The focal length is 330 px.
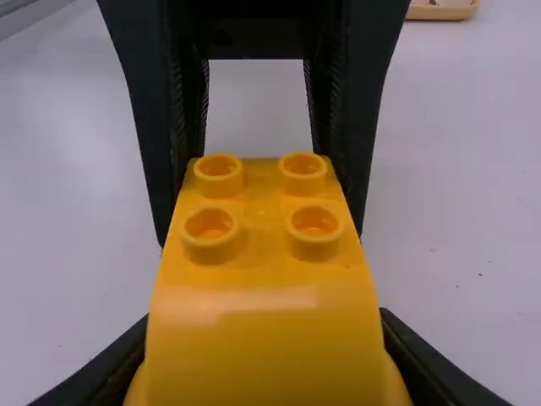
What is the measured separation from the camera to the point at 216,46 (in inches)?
4.64

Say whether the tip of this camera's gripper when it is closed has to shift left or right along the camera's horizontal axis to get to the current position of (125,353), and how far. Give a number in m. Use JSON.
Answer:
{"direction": "left", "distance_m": 0.029}

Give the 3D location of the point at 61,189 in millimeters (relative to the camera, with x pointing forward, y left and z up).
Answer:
(160, 102, 9)

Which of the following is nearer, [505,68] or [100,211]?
[100,211]

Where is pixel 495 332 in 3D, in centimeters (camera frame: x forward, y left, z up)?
(10.6, -7.3, -4.1)

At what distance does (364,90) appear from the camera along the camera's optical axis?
0.219 feet

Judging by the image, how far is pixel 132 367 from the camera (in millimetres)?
62

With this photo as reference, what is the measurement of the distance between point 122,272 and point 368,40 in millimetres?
112

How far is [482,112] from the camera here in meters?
0.211

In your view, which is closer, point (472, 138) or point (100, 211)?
point (100, 211)

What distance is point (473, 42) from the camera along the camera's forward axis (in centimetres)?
30.7

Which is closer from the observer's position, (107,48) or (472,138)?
(472,138)

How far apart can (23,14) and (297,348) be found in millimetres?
450

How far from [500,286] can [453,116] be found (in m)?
0.128

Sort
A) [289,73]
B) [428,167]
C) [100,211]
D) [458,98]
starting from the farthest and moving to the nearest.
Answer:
[289,73] → [458,98] → [428,167] → [100,211]

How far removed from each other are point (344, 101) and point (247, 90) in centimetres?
18.1

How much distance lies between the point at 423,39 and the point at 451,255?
26.7 cm

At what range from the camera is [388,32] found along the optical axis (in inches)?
2.60

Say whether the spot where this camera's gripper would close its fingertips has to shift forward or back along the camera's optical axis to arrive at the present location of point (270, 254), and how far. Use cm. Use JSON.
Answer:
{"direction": "back", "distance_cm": 4.1}

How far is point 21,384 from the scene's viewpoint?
9.6 centimetres

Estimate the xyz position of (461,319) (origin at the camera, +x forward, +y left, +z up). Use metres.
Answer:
(0.110, -0.064, -0.038)

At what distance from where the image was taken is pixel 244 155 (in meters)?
0.178

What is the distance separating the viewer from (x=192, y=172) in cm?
7.3

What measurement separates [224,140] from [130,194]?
0.060 m

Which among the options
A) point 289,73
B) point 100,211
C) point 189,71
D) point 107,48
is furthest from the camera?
point 107,48

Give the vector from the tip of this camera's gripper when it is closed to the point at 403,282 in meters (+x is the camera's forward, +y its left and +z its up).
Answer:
(0.026, -0.047, 0.007)

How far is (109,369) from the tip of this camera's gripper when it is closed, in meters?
0.047
